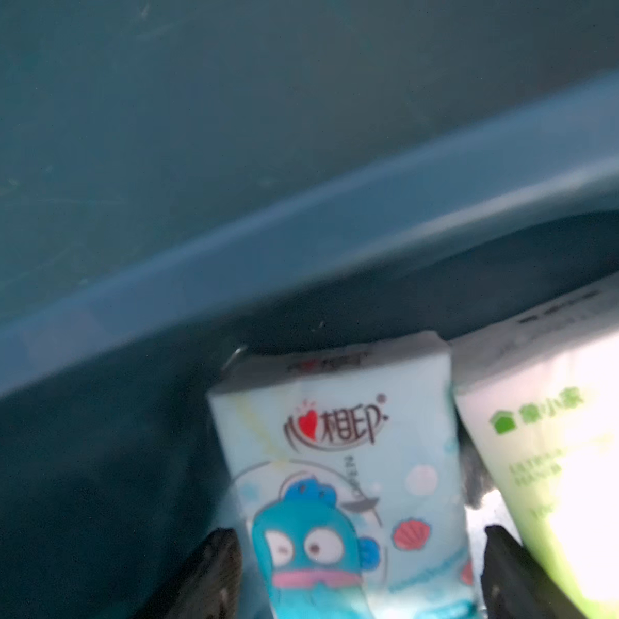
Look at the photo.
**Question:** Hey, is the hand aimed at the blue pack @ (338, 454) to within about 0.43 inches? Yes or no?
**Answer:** no

